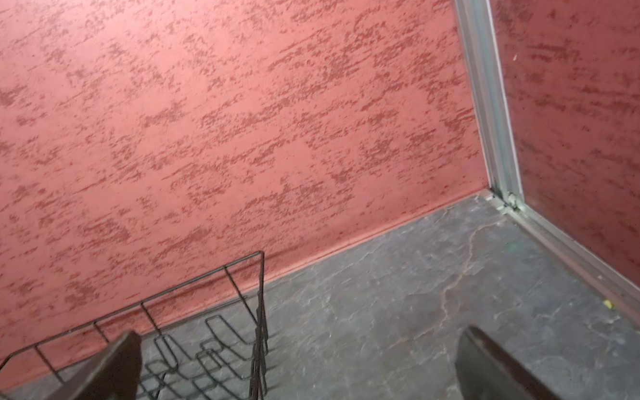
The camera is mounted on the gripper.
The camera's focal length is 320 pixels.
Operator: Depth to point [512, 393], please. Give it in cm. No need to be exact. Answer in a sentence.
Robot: The range from the camera to point [512, 393] is 7 cm.
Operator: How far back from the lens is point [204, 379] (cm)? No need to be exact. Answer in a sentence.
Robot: Point [204, 379] has a depth from the camera of 48 cm.
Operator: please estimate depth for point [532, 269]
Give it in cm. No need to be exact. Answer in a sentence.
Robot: Point [532, 269] sits 43 cm from the camera.
